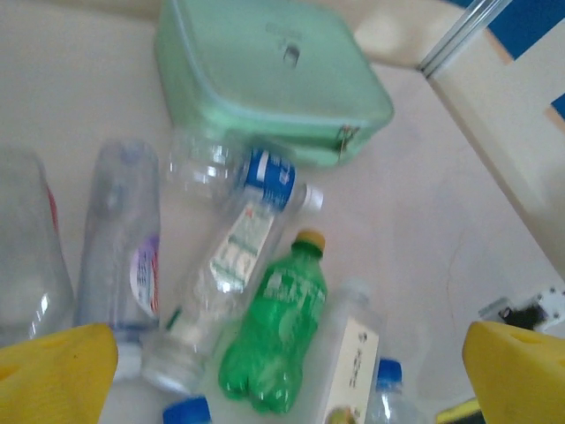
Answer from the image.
To line up with the gripper, the yellow cap at (311,238) should be shifted sideways, as seen in the image, to the left.
In image terms, the vertical direction the yellow cap at (311,238) must move to reach the mint green case at (266,71) is up.
Increasing the gripper's distance from the mint green case at (266,71) requires a lateral move to the right.
